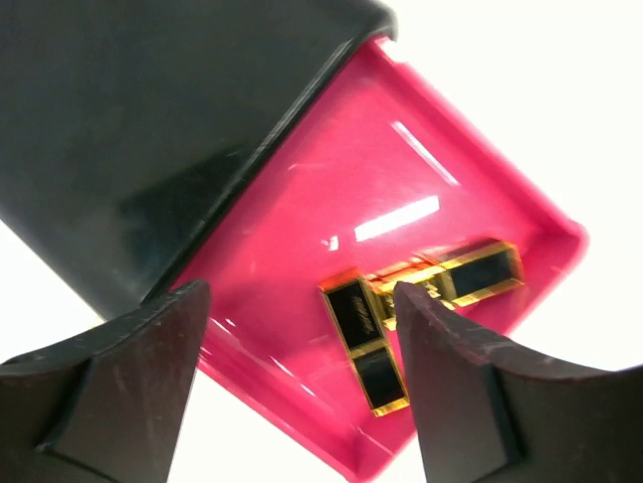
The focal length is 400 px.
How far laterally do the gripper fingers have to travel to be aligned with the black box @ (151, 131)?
6.5 cm to the left
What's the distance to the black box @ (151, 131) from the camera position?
16.8 cm
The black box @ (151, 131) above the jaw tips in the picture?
yes
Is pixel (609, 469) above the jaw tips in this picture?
no
